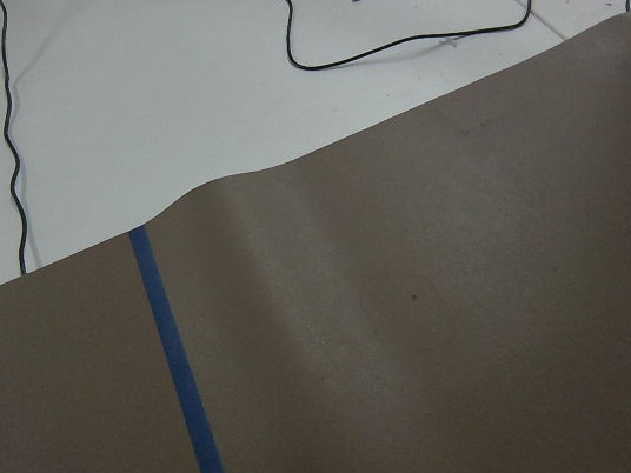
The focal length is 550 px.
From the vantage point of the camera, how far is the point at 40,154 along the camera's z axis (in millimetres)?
523

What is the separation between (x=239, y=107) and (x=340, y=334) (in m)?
0.318

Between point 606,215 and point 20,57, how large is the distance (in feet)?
2.026

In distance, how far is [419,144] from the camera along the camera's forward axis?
1.088ft

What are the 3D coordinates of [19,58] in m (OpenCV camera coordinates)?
(-0.335, -0.202, 0.614)

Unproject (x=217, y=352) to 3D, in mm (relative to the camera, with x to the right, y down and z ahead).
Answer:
(-49, 58, 274)

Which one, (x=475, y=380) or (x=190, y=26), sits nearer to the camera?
(x=475, y=380)

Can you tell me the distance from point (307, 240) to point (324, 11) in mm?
379

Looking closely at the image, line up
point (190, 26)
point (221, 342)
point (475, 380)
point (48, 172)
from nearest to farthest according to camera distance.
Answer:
point (475, 380) < point (221, 342) < point (48, 172) < point (190, 26)

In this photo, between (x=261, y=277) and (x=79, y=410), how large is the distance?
110mm

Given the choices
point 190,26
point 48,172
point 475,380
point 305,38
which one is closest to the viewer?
point 475,380

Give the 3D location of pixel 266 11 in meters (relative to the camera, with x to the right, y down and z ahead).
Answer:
(-0.054, -0.250, 0.605)

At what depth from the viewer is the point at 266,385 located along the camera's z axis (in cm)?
26.1

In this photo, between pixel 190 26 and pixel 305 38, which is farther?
pixel 190 26

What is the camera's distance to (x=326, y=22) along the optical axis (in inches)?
22.80

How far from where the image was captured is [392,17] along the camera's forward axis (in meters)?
0.570

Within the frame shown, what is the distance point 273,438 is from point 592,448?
5.33 inches

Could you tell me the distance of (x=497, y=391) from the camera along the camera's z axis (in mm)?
246

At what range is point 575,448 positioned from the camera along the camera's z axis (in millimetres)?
229

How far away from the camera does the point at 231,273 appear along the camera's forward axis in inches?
11.73

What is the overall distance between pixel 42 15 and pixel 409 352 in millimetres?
633

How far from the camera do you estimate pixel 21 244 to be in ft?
1.520

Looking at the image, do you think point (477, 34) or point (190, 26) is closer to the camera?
point (477, 34)
